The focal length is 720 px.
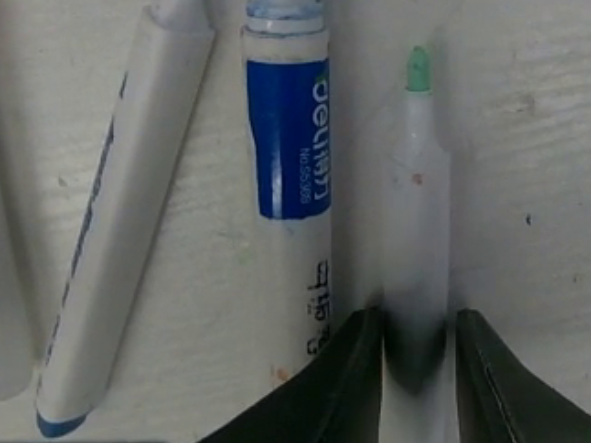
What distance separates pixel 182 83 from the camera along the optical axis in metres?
0.128

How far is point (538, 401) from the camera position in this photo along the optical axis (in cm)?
9.3

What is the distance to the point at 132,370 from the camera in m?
0.164

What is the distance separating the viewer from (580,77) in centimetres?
12.4

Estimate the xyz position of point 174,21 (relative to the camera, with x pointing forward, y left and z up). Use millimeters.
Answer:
(123, 20, 33)

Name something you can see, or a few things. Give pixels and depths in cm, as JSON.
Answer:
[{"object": "green-tipped pen", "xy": [418, 180], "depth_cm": 13.1}, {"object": "blue-labelled marker", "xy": [290, 134], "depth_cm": 12.2}]

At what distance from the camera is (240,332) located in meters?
0.157

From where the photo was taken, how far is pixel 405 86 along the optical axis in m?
0.129

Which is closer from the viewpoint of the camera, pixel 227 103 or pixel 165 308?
pixel 227 103

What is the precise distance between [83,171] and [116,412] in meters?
0.057

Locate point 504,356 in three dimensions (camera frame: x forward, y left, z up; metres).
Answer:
(0.113, -0.033, -0.022)

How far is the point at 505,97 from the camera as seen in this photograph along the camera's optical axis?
0.419 feet

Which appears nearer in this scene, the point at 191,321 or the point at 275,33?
the point at 275,33

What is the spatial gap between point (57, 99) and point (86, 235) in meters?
0.025

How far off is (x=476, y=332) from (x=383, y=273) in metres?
0.027

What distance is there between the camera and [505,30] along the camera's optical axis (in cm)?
12.2

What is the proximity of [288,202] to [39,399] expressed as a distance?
2.83 inches

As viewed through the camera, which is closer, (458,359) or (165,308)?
(458,359)
